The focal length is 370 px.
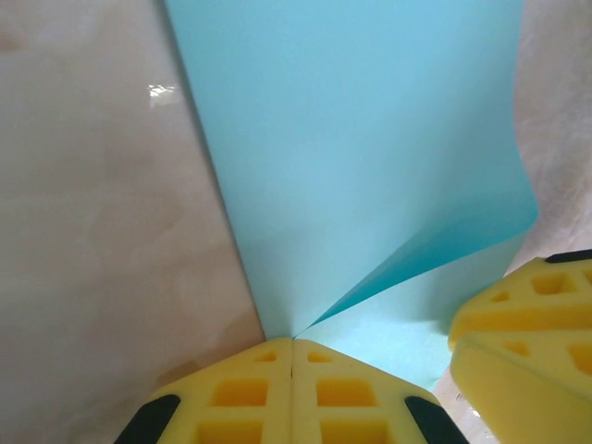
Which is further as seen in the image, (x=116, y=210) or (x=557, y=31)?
(x=557, y=31)

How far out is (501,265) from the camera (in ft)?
0.475

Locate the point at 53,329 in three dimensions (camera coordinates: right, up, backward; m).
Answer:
(-0.042, -0.019, -0.064)

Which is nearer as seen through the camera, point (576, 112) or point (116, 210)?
point (116, 210)

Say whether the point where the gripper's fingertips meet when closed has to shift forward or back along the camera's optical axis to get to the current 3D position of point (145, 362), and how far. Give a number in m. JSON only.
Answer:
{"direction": "back", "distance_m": 0.018}

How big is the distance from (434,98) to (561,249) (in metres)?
0.129

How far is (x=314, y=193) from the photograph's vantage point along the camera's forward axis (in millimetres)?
84

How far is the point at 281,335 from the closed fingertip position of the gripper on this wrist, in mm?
6

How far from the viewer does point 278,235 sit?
0.083 m

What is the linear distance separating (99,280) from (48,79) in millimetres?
34

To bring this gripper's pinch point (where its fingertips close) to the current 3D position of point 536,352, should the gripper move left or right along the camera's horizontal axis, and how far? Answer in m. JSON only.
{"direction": "right", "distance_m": 0.052}

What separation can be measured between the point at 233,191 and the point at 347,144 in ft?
0.097

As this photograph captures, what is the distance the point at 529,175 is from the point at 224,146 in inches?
4.65

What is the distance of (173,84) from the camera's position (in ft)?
0.200

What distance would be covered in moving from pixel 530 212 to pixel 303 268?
0.106m

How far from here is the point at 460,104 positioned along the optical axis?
10.0 centimetres

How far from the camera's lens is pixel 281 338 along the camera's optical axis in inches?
3.53

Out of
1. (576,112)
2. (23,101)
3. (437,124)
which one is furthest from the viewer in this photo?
(576,112)

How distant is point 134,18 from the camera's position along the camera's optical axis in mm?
55

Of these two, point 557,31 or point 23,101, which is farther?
point 557,31

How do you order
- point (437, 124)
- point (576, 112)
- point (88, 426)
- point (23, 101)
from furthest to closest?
point (576, 112), point (437, 124), point (88, 426), point (23, 101)

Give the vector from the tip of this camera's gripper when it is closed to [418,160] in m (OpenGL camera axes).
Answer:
(0.034, 0.052, -0.005)

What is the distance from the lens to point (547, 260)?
10.6 cm

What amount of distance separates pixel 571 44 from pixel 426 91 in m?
0.067

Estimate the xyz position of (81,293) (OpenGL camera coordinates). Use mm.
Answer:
(-37, -12, -65)

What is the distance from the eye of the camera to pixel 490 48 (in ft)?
0.323

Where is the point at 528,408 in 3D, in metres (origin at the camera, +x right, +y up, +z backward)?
(0.051, -0.039, -0.076)
